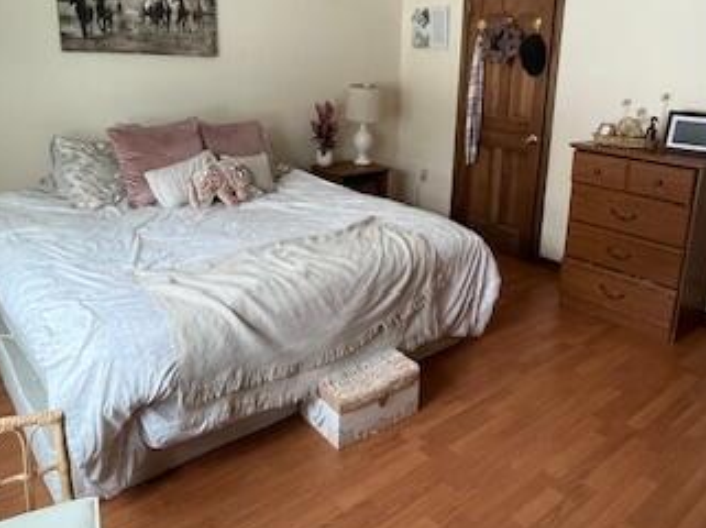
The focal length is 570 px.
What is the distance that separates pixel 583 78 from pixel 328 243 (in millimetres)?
2097

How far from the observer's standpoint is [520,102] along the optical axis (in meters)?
3.71

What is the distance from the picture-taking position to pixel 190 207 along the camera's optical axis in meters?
2.96

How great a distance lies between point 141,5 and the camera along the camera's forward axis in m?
3.30

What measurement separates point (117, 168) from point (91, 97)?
538 millimetres

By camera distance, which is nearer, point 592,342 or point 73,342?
point 73,342

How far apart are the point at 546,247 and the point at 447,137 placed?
1.17 metres

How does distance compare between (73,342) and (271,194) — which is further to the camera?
(271,194)

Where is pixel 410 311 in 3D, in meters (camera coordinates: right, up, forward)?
(0.26, -0.19, 2.46)

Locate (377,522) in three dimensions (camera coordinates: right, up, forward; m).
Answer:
(0.09, -0.79, 1.86)

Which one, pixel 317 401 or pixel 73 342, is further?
pixel 317 401

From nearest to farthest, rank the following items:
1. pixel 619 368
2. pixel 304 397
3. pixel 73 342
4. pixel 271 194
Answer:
pixel 73 342 → pixel 304 397 → pixel 619 368 → pixel 271 194

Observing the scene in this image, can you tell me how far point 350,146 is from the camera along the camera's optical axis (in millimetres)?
4589

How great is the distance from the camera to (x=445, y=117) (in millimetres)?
4308

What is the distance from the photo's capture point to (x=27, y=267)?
2.22 metres

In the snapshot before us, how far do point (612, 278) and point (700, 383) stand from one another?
2.29 ft

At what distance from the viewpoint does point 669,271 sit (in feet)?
8.99

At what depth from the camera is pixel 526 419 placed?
7.56ft

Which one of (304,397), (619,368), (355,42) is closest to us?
(304,397)

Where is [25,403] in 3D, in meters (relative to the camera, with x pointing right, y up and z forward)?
(-1.18, -0.49, 2.31)

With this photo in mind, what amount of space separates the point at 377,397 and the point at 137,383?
828 mm

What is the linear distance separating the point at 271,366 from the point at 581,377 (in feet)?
4.71

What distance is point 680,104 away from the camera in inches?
114
